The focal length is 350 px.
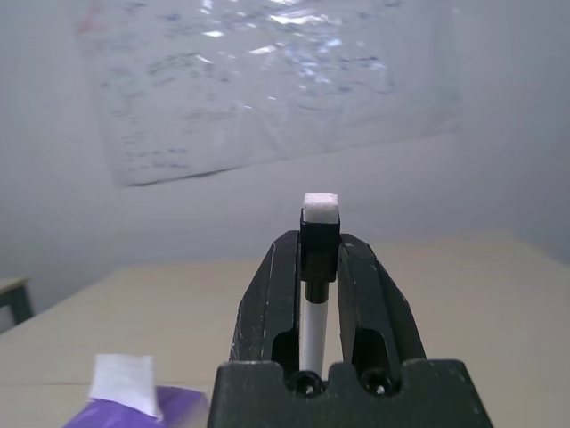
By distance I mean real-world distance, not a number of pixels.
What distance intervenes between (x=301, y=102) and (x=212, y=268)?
0.739 meters

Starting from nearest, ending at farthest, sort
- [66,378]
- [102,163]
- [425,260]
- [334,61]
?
1. [66,378]
2. [425,260]
3. [334,61]
4. [102,163]

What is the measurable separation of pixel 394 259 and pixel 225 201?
2.759ft

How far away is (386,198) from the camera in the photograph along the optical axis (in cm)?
139.4

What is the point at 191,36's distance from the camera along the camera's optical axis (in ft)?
4.587

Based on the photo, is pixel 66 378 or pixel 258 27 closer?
pixel 66 378

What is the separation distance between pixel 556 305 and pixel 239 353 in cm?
64.6

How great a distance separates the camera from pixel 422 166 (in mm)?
1349

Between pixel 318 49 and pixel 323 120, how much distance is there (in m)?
0.263

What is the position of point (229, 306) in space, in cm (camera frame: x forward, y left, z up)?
(74.6, 11.0, -20.2)

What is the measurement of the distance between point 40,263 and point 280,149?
4.432 feet

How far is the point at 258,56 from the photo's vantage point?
1.372m

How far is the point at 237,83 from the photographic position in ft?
4.621

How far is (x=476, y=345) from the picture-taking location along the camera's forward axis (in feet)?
1.544

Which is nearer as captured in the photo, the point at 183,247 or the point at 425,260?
the point at 425,260

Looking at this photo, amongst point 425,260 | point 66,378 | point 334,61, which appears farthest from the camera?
point 334,61

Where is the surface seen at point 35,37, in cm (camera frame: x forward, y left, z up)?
(150.5, 105.9, 74.7)

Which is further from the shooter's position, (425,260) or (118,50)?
(118,50)

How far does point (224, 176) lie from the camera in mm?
1497

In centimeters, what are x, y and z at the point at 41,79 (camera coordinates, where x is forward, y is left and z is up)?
(154.3, 106.0, 57.9)

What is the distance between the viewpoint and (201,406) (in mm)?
361

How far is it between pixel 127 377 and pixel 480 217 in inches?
53.43

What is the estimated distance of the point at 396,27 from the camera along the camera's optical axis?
126.5 centimetres
